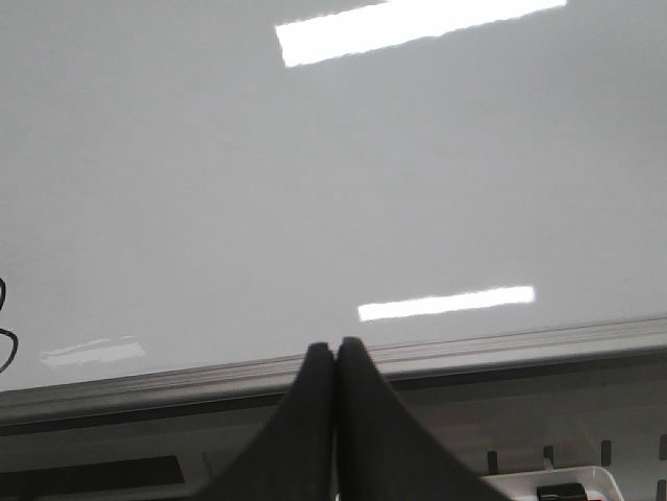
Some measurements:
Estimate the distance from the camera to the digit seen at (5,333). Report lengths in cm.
35.0 cm
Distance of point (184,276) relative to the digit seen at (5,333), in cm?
13.1 cm
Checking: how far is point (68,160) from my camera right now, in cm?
36.7 cm
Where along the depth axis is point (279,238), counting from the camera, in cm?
33.3 cm
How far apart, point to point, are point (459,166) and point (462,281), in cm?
7.3 cm
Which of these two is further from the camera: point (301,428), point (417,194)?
point (417,194)
